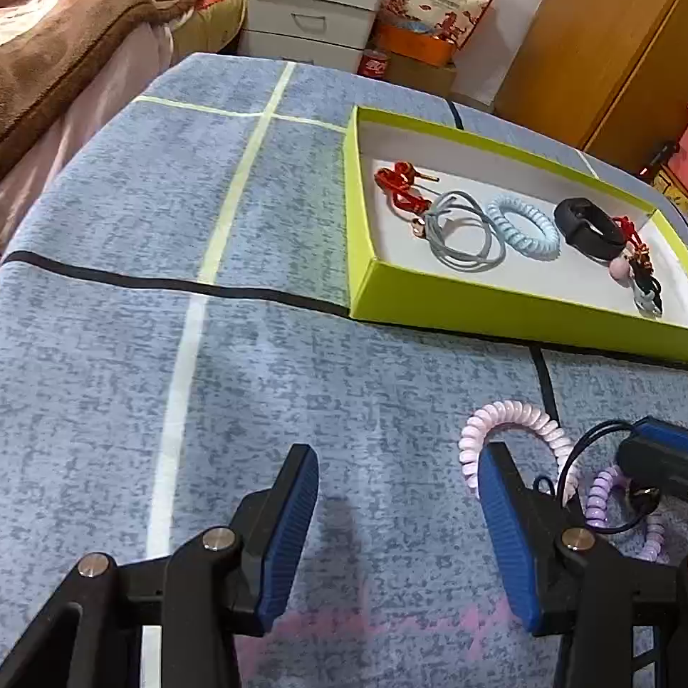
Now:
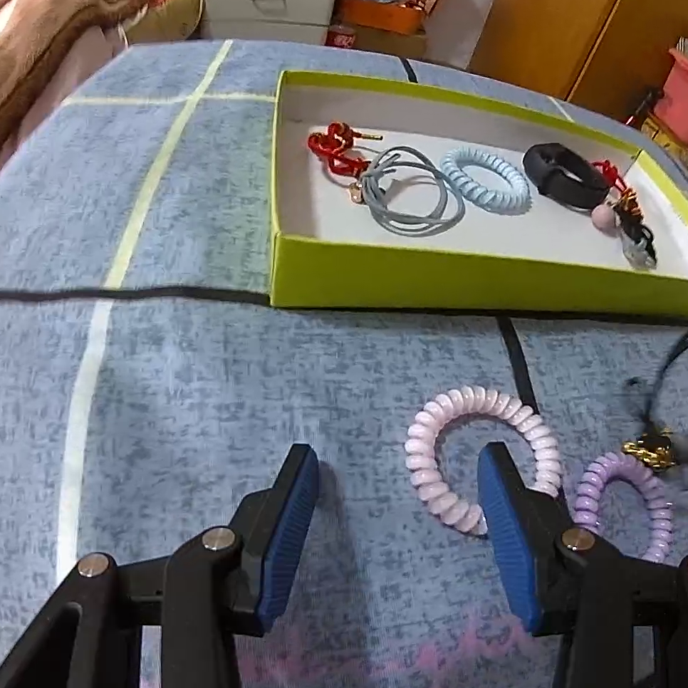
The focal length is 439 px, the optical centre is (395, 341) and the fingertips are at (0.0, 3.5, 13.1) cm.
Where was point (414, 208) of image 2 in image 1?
[465, 246]
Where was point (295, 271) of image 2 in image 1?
[377, 291]
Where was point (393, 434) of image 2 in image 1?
[448, 434]
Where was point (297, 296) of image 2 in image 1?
[374, 312]
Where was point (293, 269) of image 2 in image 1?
[375, 289]
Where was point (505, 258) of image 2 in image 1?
[538, 298]
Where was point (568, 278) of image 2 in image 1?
[588, 319]
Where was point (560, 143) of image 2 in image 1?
[587, 198]
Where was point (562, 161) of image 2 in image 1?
[587, 215]
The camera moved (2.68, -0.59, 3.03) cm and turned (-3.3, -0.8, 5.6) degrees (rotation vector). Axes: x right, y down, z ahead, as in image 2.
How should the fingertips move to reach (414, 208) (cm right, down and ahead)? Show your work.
Same point in image 1: (465, 246)
Lens distortion: small
Without the rotation = (465, 246) rotated by (3.3, 0.8, -5.6) degrees = (461, 212)
Parallax in x = 461 − 414 = 47 px
Pixels from centre = 461 − 395 = 66 px
Depth = (focal length × move right − pixels from centre × move ahead) / parallax = (439 × 2.68 − 66 × 3.03) / 47 = (1176.52 − 199.98) / 47 = 976.54 / 47 = 20.8 cm
Right of the camera ≈ 0.9 cm
Down from the camera ≈ -6.6 cm
Offset = (right, down, depth) − fingertips = (0.9, -6.6, 20.8) − (0.0, 3.5, 13.1) = (0.9, -10.1, 7.7) cm
Between the fingers? no
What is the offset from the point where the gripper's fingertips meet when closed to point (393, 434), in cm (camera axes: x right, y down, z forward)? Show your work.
Same point in image 1: (448, 434)
Lens distortion: small
Without the rotation = (448, 434) rotated by (3.3, 0.8, -5.6) degrees = (461, 402)
Parallax in x = 461 − 393 = 68 px
Pixels from centre = 461 − 395 = 66 px
Depth = (focal length × move right − pixels from centre × move ahead) / parallax = (439 × 2.68 − 66 × 3.03) / 68 = (1176.52 − 199.98) / 68 = 976.54 / 68 = 14.4 cm
Right of the camera = (x − centre x) × depth / focal length = (393 − 395) × 14.4 / 439 = -0.1 cm
Down from the camera = (y − centre y) × depth / focal length = (434 − 341) × 14.4 / 439 = 3.1 cm
Offset = (right, down, depth) − fingertips = (-0.1, 3.1, 14.4) − (0.0, 3.5, 13.1) = (-0.1, -0.4, 1.3) cm
Between the fingers? maybe
